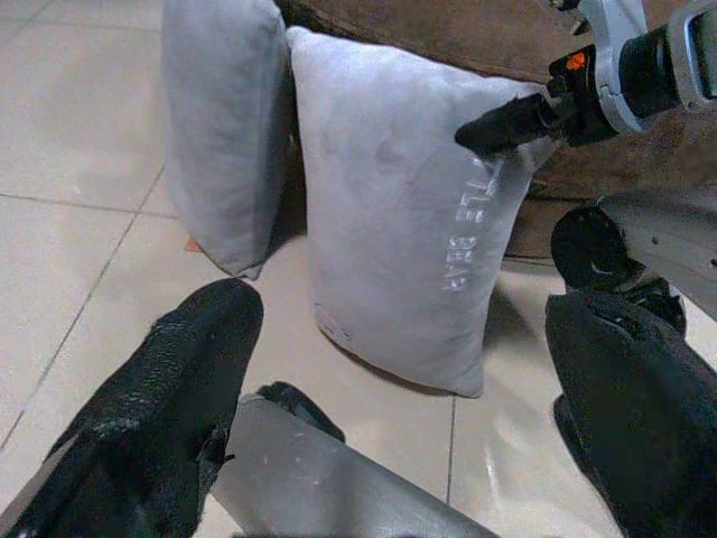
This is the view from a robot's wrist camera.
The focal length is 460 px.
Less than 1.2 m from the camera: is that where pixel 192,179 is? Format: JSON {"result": true}
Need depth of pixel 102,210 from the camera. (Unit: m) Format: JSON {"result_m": 0.787}
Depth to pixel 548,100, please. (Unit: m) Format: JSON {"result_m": 0.305}
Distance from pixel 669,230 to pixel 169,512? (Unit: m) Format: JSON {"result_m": 0.399}
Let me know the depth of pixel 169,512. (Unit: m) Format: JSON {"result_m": 0.066}
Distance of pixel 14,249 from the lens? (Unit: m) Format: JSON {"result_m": 0.744}
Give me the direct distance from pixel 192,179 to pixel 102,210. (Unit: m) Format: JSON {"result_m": 0.284}
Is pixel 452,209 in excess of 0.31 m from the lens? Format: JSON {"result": true}
